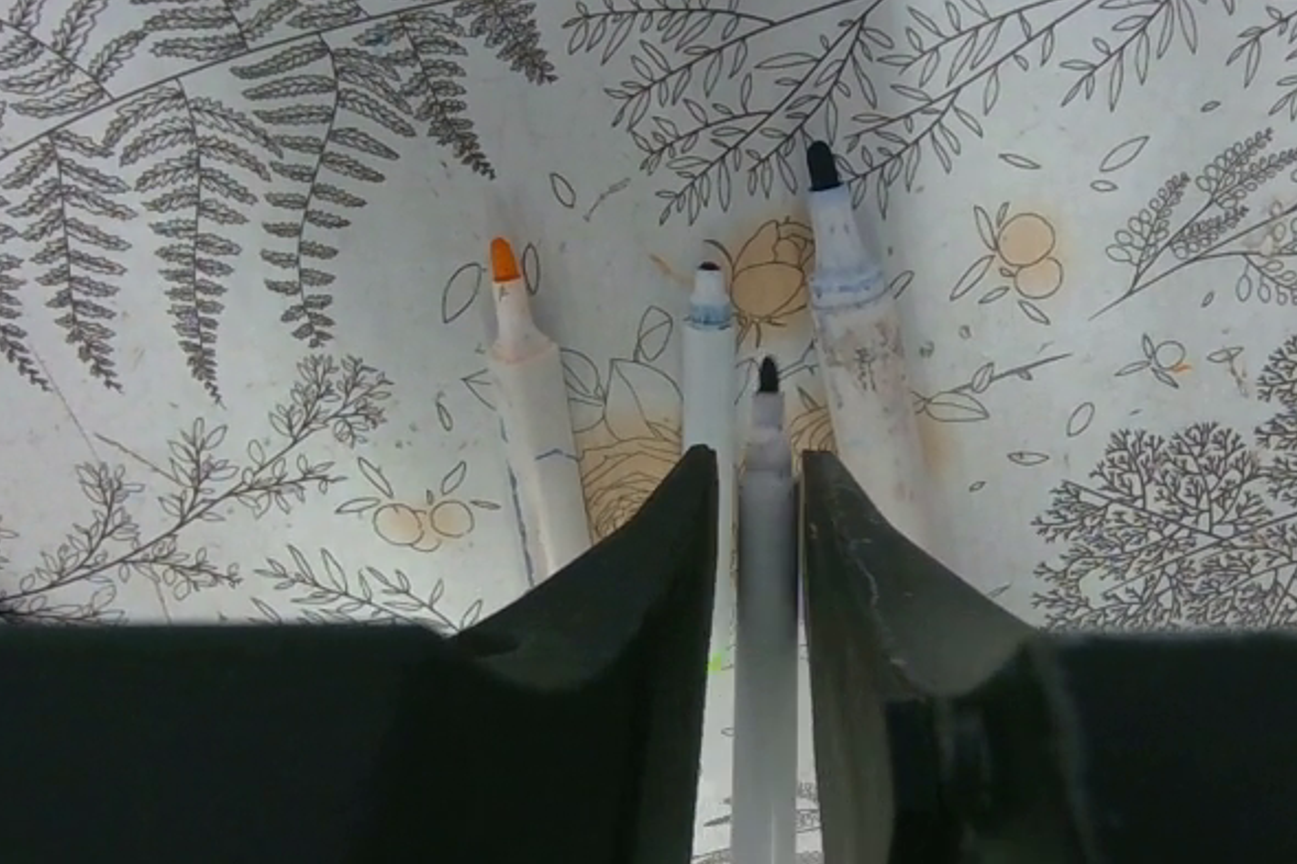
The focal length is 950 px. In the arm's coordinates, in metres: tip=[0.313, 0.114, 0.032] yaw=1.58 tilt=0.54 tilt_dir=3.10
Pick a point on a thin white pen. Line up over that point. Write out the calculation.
Thin white pen: at (766, 493)
Spot straight below the gripper: (759, 472)
Offset right in the picture ≈ 0.000 m
Offset up in the picture ≈ 0.000 m
Picture right, in the arm's axes = (cos(yaw), sin(yaw)) = (cos(1.58), sin(1.58)) = (-0.009, 1.000)
Picture up, in the arm's axes = (-sin(yaw), cos(yaw)) = (-1.000, -0.009)
Move = offset right · picture right + offset up · picture up = 0.000 · (-0.009, 1.000) + 0.000 · (-1.000, -0.009) = (0.000, 0.000) m
Goal = tip + move = (0.313, 0.114) + (0.000, 0.000) = (0.313, 0.114) m
Distance to move = √(0.000² + 0.000²) = 0.000 m
Already lined up (within 0.02 m)? 0.000 < 0.02, so yes
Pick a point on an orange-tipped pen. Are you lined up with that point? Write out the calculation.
Orange-tipped pen: at (506, 273)
Spot straight below the gripper: (759, 472)
Offset right in the picture ≈ -0.043 m
Offset up in the picture ≈ 0.027 m
Picture right, in the arm's axes = (cos(yaw), sin(yaw)) = (cos(1.58), sin(1.58)) = (-0.009, 1.000)
Picture up, in the arm's axes = (-sin(yaw), cos(yaw)) = (-1.000, -0.009)
Move = offset right · picture right + offset up · picture up = -0.043 · (-0.009, 1.000) + 0.027 · (-1.000, -0.009) = (-0.027, -0.043) m
Goal = tip + move = (0.313, 0.114) + (-0.027, -0.043) = (0.286, 0.071) m
Distance to move = √((-0.027)² + (-0.043)²) = 0.051 m
Lined up (within 0.02 m)? 0.051 ≥ 0.02, so no
